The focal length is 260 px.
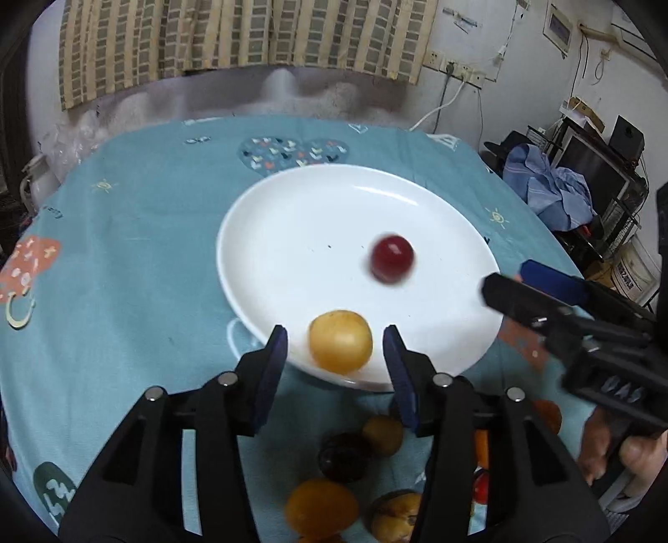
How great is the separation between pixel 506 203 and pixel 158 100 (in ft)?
3.80

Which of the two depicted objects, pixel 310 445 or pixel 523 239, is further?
pixel 523 239

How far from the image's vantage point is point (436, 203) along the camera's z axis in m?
0.28

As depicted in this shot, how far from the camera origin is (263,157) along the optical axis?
33.1 centimetres

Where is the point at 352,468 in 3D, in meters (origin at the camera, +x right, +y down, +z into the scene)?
(0.010, 0.107, 0.104)

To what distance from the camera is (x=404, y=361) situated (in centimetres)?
8.9

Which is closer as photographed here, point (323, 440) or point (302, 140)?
point (323, 440)

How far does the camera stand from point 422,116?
946mm

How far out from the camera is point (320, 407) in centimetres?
14.6

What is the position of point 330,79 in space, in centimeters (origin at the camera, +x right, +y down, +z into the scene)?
(-1.0, -70.7, 78.9)

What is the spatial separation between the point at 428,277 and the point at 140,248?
0.928 ft

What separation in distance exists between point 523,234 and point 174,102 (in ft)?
3.75

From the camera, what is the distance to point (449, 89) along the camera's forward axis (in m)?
0.85

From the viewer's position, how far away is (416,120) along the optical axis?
0.95 meters

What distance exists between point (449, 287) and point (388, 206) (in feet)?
0.39

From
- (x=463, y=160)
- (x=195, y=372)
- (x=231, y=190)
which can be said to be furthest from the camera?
(x=463, y=160)

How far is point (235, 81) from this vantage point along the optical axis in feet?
2.35
